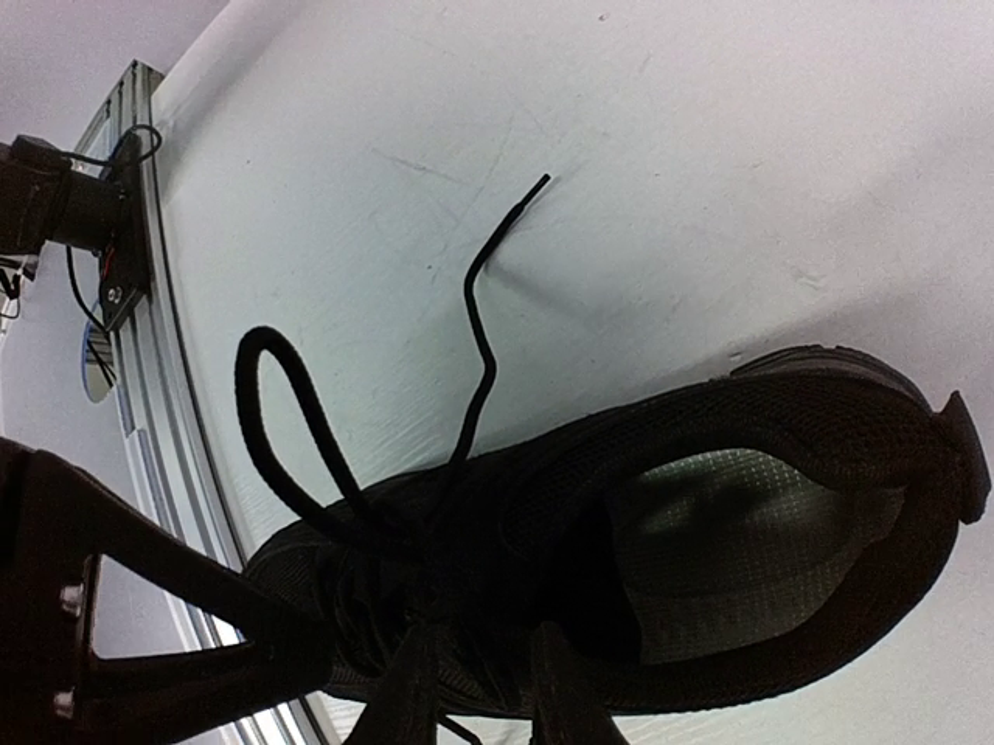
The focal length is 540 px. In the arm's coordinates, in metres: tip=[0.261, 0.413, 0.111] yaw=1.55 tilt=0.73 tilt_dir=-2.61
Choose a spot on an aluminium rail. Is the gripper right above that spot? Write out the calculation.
Aluminium rail: at (168, 379)
Where the gripper would land: (536, 610)
Error right in the picture: about -0.296 m
Error up in the picture: about 0.082 m
Picture right, in the arm's axes = (cos(yaw), sin(yaw)) = (cos(1.55), sin(1.55)) = (0.021, 1.000)
Picture up, in the arm's axes = (-sin(yaw), cos(yaw)) = (-1.000, 0.021)
Move = error right * picture right + error up * picture up = -0.296 * (0.021, 1.000) + 0.082 * (-1.000, 0.021) = (-0.088, -0.294) m
Target = tip + move = (0.261, 0.413) + (-0.088, -0.294) = (0.173, 0.119) m
Length of the move = sqrt((-0.088)^2 + (-0.294)^2) = 0.307 m
Lined up (within 0.02 m)? 0.307 >= 0.02, so no
